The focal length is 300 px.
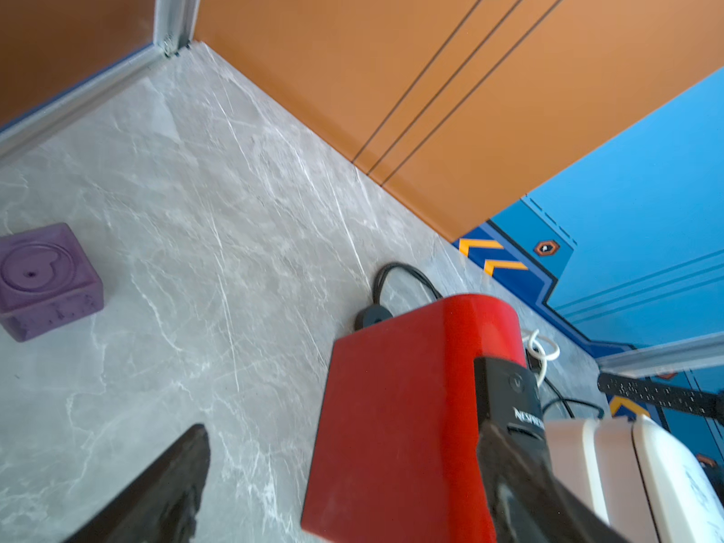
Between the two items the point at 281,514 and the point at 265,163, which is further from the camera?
the point at 265,163

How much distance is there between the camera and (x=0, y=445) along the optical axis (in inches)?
7.69

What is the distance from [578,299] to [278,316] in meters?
0.713

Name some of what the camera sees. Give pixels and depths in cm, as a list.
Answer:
- red machine (392, 399): 26.9 cm
- purple block (33, 279): 19.8 cm

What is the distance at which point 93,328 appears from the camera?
9.79 inches

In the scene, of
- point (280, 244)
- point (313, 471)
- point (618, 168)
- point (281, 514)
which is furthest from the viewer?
point (618, 168)

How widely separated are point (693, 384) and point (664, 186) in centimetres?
51.8

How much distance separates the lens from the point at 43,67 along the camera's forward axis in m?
0.284

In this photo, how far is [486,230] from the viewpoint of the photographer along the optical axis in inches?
25.51

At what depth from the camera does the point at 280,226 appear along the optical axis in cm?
40.9

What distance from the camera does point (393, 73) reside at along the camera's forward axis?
0.462m

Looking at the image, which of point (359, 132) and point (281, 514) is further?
point (359, 132)

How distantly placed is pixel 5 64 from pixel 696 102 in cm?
77.8

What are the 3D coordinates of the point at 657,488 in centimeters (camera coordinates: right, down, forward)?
(21.3, 14.7, 23.4)

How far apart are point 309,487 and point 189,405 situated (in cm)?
13.7

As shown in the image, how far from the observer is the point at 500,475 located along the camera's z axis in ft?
0.283

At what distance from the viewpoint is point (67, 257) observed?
214 mm

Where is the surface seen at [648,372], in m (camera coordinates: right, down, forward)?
(0.713, 0.236, 0.803)
